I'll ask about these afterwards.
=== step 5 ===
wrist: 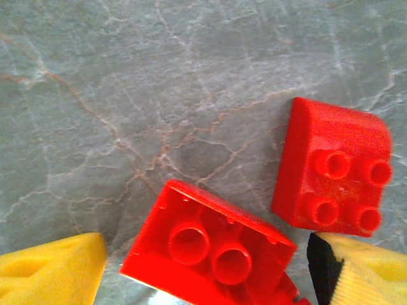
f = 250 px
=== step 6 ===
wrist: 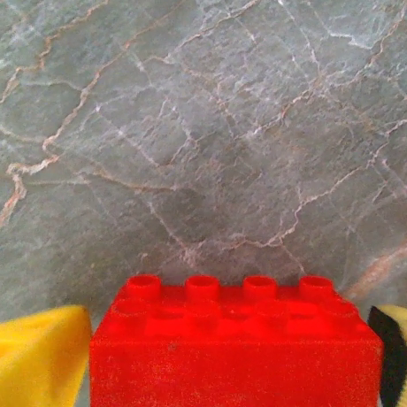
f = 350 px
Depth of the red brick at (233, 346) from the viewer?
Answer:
roughly 2.9 inches
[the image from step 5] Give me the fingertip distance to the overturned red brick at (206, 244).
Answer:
roughly 0.6 inches
